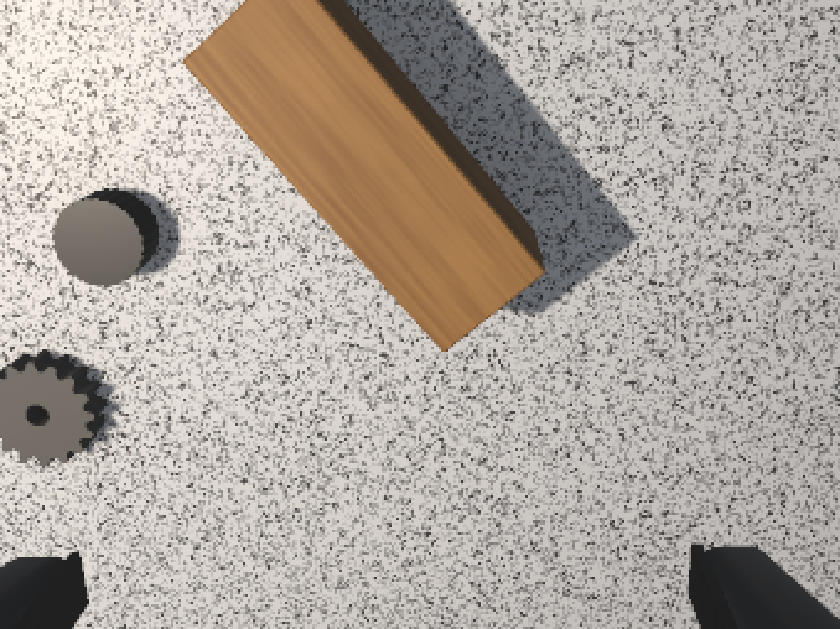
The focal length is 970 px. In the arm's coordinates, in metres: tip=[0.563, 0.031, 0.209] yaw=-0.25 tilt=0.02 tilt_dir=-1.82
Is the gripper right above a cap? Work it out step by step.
Cap: pixel (105, 236)
Where the gripper would land: (442, 192)
Gap right in the picture ≈ -0.121 m
Gap up in the picture ≈ -0.020 m
Picture right, in the arm's axes = (cos(yaw), sin(yaw)) = (cos(-0.25), sin(-0.25)) = (0.969, -0.247)
Picture up, in the arm's axes = (-sin(yaw), cos(yaw)) = (0.247, 0.969)
Move = gap right × picture right + gap up × picture up = -0.121 × (0.969, -0.247) + (-0.020) × (0.247, 0.969) = (-0.122, 0.011) m
Target = tip + move = (0.563, 0.031) + (-0.122, 0.011) = (0.441, 0.042) m
Length of the move = √((-0.122)² + 0.011²) = 0.122 m
Lined up (within 0.02 m)? 0.122 ≥ 0.02, so no
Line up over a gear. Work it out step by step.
Gear: pixel (43, 407)
Where the gripper would land: (442, 192)
Gap right in the picture ≈ -0.163 m
Gap up in the picture ≈ -0.092 m
Picture right, in the arm's axes = (cos(yaw), sin(yaw)) = (cos(-0.25), sin(-0.25)) = (0.969, -0.247)
Picture up, in the arm's axes = (-sin(yaw), cos(yaw)) = (0.247, 0.969)
Move = gap right × picture right + gap up × picture up = -0.163 × (0.969, -0.247) + (-0.092) × (0.247, 0.969) = (-0.181, -0.049) m
Target = tip + move = (0.563, 0.031) + (-0.181, -0.049) = (0.382, -0.018) m
Length of the move = √((-0.181)² + (-0.049)²) = 0.188 m
Lined up before the move (within 0.02 m)? 0.188 ≥ 0.02, so no
